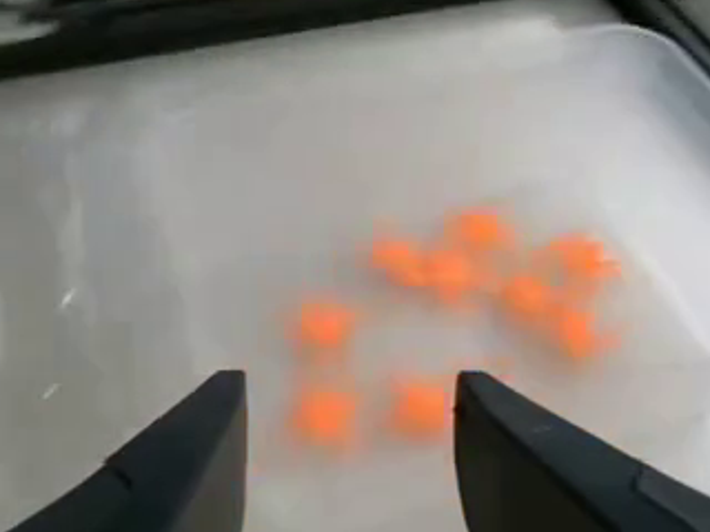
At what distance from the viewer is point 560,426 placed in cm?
8.9

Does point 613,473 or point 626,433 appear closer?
point 613,473

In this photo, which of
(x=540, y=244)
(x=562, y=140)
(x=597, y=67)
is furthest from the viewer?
(x=597, y=67)

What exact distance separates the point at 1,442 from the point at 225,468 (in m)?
0.17

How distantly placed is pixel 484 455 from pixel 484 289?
0.592 feet

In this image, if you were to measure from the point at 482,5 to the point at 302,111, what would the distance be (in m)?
0.12

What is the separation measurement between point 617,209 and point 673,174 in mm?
36

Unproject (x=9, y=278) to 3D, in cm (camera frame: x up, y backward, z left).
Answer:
(-0.4, -25.7, 12.7)

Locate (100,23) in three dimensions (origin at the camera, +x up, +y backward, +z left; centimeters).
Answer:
(11.1, -32.5, 11.6)

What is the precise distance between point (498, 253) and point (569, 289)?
0.095 ft

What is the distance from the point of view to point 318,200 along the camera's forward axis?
291 millimetres

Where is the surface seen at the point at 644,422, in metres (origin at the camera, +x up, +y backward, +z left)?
(-0.052, -0.245, -0.095)

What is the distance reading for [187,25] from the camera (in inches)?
13.16

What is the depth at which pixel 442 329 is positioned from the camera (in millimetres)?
260

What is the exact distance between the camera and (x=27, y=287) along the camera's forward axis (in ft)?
0.84

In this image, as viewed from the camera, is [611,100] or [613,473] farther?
[611,100]

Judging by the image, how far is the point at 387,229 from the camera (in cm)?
28.5

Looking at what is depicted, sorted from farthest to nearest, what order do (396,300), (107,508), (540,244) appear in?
(540,244) → (396,300) → (107,508)

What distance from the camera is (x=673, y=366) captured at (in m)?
0.26

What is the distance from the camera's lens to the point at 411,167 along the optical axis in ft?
1.01

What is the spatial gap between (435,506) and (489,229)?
114mm

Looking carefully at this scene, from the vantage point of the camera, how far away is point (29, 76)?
32.5 centimetres

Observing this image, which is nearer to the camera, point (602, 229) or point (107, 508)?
point (107, 508)
